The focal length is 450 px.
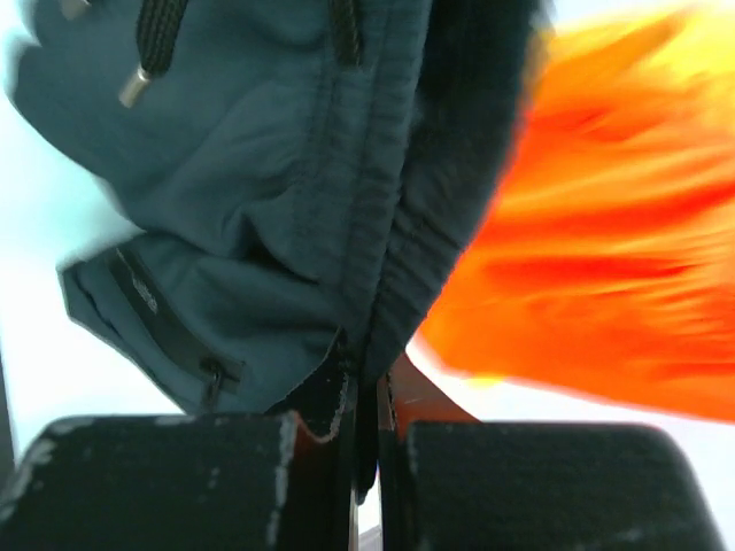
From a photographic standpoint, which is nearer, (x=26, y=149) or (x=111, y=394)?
(x=26, y=149)

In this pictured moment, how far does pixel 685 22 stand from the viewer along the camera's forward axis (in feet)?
0.88

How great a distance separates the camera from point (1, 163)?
368 mm

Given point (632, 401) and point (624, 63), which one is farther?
point (632, 401)

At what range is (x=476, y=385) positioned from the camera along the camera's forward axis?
2.604 ft

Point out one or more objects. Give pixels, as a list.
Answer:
- shorts (264, 172)

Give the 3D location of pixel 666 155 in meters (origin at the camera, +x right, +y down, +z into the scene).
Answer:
(0.162, -0.068, 0.245)

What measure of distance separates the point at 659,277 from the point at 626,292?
4.8cm

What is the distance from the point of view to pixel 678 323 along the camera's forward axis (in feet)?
1.23

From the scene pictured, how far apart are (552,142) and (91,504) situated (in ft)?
0.97

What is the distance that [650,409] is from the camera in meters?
0.55

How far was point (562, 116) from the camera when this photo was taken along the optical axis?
0.886 feet

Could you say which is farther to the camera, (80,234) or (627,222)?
(80,234)

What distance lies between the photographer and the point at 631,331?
0.44 m

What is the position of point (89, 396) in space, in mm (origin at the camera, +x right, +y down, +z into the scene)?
(-276, 115, 433)

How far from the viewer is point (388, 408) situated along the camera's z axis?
0.08 meters

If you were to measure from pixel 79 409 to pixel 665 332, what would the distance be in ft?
1.82

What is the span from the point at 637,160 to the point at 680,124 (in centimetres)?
2.6
